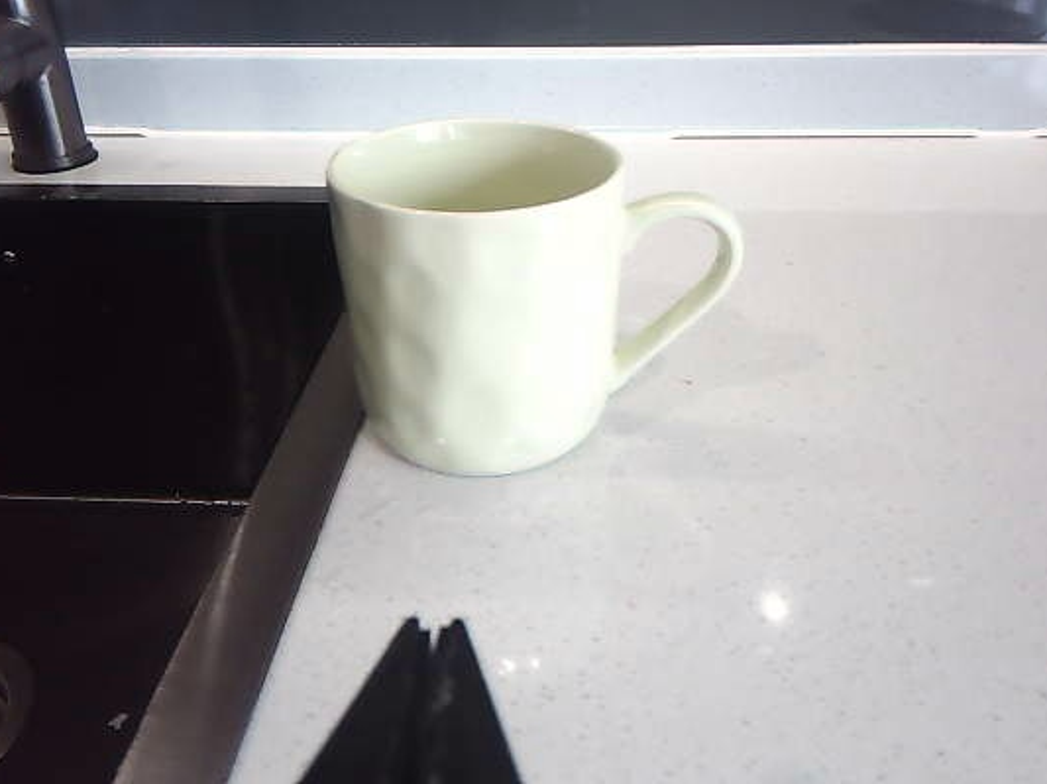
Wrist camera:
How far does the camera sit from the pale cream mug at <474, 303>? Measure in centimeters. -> ~24.2 cm
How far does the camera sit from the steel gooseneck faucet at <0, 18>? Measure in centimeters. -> ~50.7 cm
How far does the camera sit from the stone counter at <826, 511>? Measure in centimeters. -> ~26.4 cm
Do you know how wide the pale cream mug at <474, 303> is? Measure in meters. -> ~0.121 m
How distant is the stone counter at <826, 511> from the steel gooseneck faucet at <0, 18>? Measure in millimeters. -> ~506 mm
